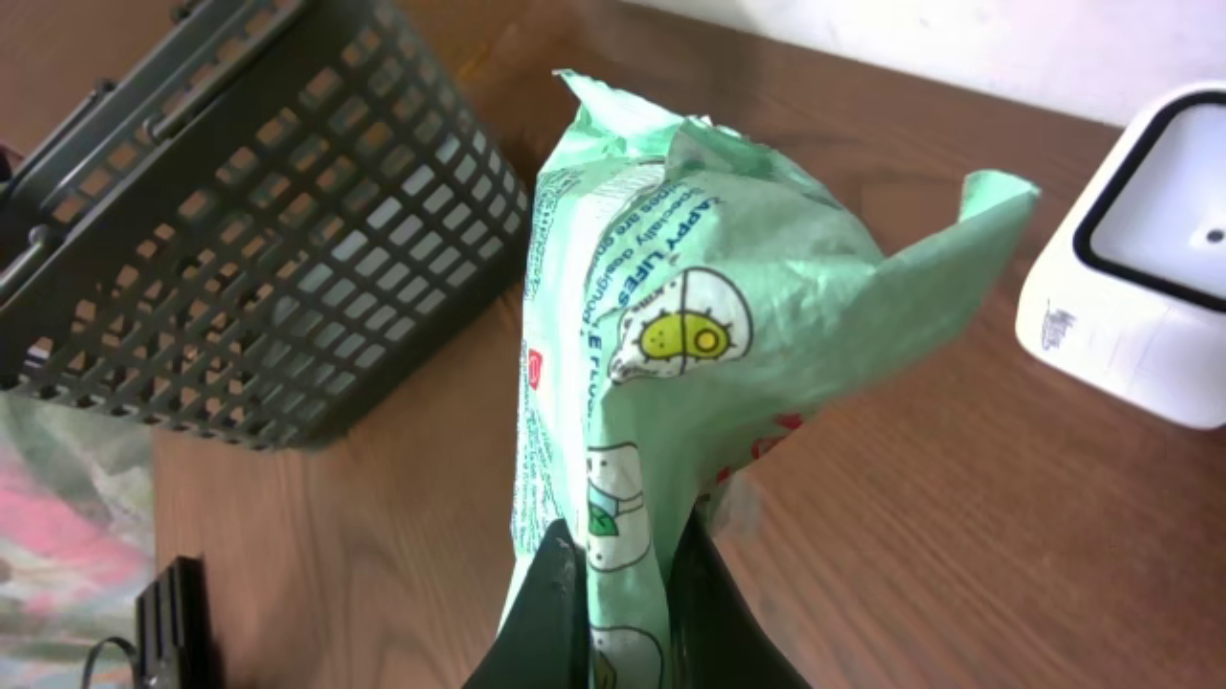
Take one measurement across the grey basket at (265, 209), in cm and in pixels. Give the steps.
Actual span ≈ 35.3 cm
Edge pixels: (58, 403), (439, 67)
Span in the image = √((439 − 58)² + (403 − 67)²) = 508 px
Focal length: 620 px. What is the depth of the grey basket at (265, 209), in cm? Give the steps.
Distance = focal length × actual span ÷ span in the image = 620 × 35.3 ÷ 508 = 43.1 cm
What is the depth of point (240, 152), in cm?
39.1
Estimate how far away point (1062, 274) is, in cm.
27.9
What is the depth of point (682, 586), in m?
0.072
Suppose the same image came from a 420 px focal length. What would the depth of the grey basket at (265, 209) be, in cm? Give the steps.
Distance = focal length × actual span ÷ span in the image = 420 × 35.3 ÷ 508 = 29.2 cm
